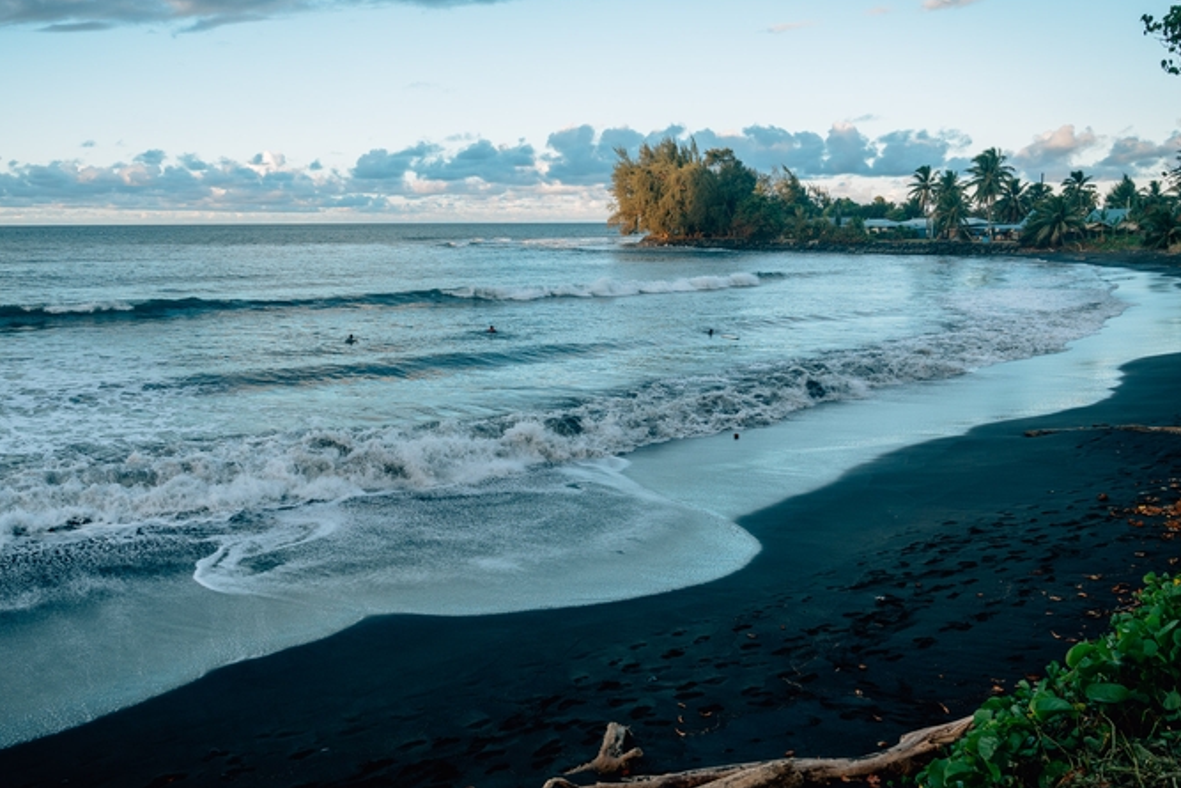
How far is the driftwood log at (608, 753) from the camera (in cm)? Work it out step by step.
Edges: (616, 721), (569, 774)
Actual size ≈ 35.3 cm
Apparent size = sqrt((616 - 569)^2 + (774 - 721)^2) = 71 px
Focal length ≈ 840 px
Distance from the camera = focal length * actual size / apparent size = 840 * 35.3 / 71 = 417.6 cm
